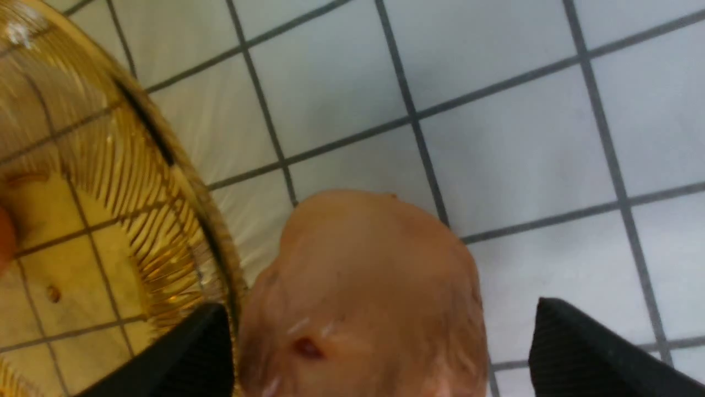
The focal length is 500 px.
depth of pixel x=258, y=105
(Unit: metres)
0.165 m

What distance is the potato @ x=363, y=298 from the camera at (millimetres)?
104 mm

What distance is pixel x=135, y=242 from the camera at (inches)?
7.6 in

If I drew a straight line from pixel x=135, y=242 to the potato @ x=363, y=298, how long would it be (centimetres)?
12.4 cm

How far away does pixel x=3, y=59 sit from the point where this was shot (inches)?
7.6 in

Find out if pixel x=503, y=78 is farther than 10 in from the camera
nope

